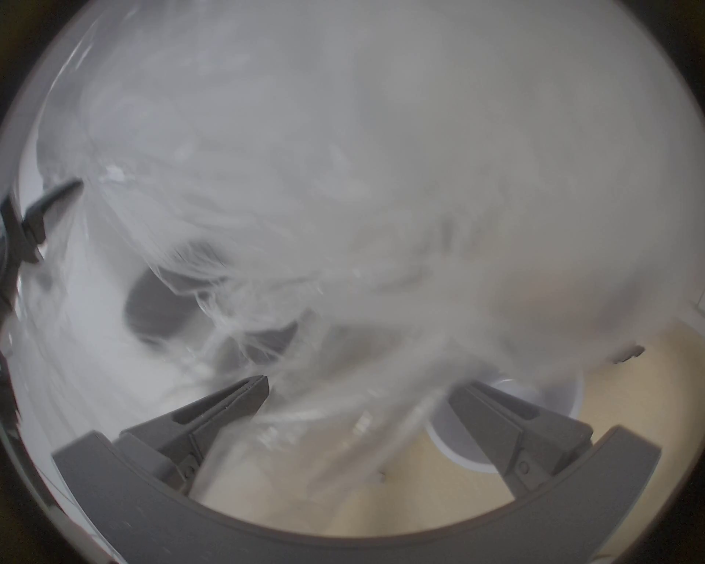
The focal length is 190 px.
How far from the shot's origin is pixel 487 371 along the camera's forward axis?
31.5cm

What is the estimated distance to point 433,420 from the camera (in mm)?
220
